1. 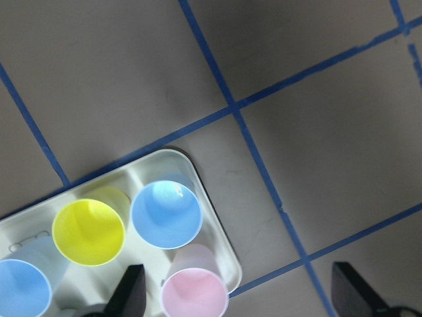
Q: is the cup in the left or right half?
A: Left
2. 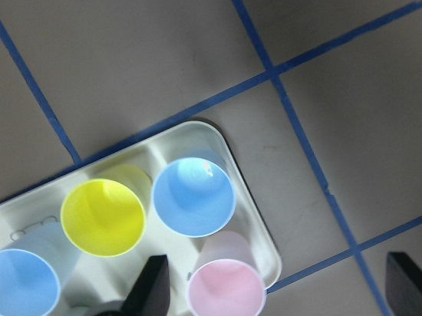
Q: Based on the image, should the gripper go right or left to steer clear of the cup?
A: Right
